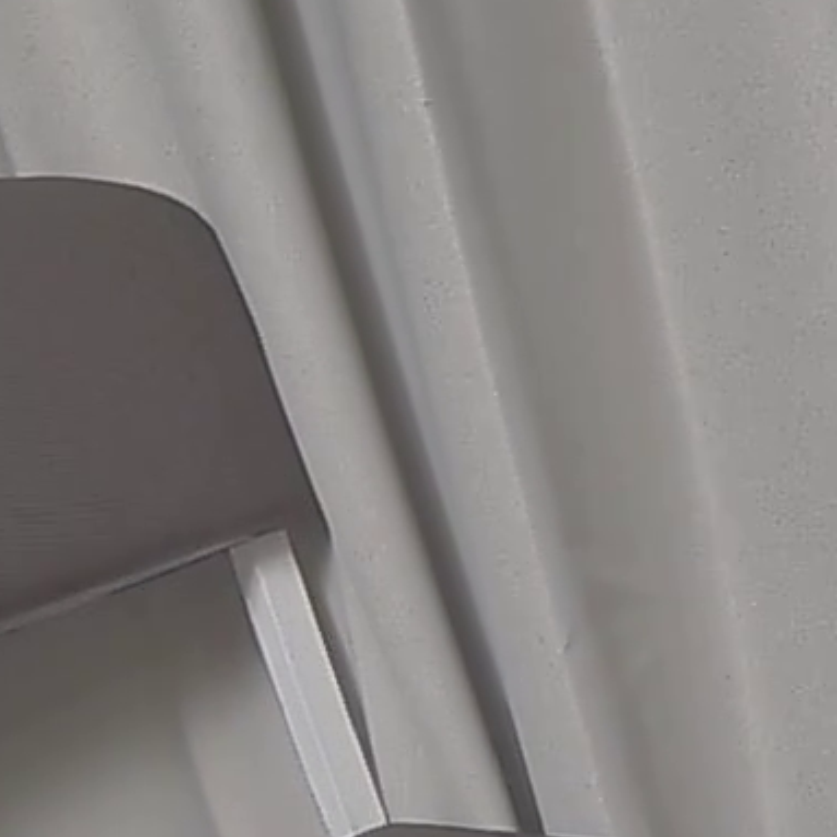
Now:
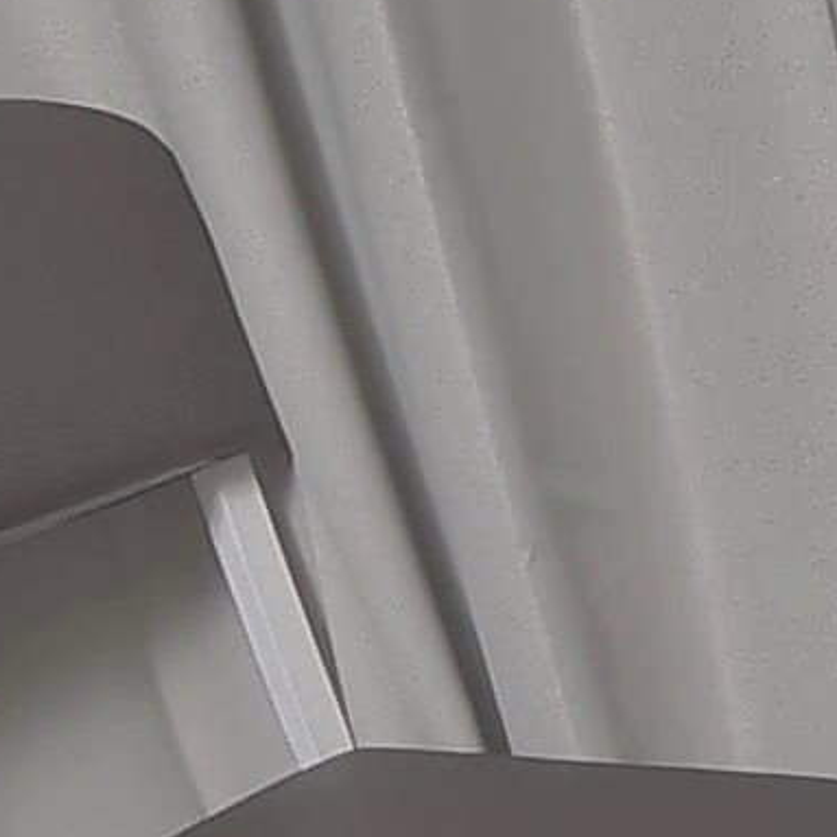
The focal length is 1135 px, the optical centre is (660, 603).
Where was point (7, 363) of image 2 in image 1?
[49, 440]
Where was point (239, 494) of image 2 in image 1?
[275, 569]
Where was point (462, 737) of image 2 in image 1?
[496, 816]
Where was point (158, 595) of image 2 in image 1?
[193, 667]
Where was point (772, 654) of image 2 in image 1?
[804, 731]
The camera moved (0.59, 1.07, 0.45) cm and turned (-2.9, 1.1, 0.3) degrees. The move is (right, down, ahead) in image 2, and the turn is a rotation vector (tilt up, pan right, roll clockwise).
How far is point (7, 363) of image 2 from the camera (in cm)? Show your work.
Match in image 1: (49, 440)
Lens distortion: too large to triangulate
Depth by eye ~ 46.6 cm
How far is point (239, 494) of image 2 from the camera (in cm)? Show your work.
Match in image 1: (275, 569)
Lens distortion: too large to triangulate
Depth by eye ~ 59.6 cm
